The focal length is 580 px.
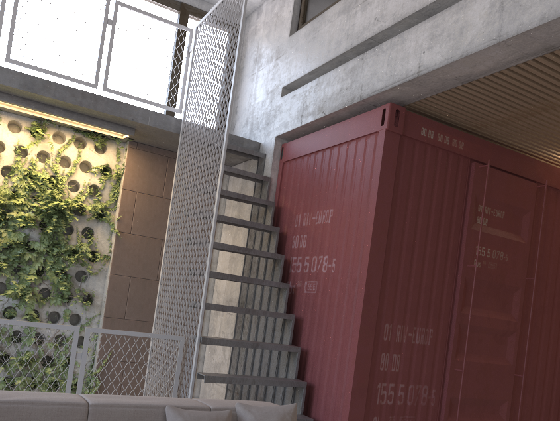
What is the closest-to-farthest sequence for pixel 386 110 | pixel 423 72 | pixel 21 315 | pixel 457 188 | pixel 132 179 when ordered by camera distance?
pixel 423 72 < pixel 386 110 < pixel 457 188 < pixel 21 315 < pixel 132 179

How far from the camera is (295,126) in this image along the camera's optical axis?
6.25 meters

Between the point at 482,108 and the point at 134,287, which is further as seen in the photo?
the point at 134,287

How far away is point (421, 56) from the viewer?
181 inches

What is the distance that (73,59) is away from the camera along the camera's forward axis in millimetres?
7058

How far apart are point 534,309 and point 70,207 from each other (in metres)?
5.18

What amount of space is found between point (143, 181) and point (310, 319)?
2859 millimetres

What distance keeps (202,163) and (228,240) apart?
186cm

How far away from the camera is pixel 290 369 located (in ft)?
17.6

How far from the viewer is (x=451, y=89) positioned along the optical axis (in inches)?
186

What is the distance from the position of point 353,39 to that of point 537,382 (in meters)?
3.86

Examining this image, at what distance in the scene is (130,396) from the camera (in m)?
3.00

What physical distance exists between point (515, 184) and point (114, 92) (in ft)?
13.5

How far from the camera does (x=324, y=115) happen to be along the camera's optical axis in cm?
576

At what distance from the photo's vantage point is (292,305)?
18.9 feet

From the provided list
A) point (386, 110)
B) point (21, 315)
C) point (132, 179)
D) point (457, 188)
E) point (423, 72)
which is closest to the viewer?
point (423, 72)

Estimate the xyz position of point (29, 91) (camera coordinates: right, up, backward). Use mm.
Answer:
(-2381, 1107, -5831)

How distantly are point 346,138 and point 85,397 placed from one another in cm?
349

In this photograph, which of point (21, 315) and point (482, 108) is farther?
point (21, 315)

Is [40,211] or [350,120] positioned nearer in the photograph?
[350,120]

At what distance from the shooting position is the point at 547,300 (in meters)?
5.87

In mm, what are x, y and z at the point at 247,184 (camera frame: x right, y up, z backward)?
(-390, 300, -7088)

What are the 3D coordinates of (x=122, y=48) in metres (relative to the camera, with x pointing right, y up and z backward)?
(-1.87, 1.91, -7.35)
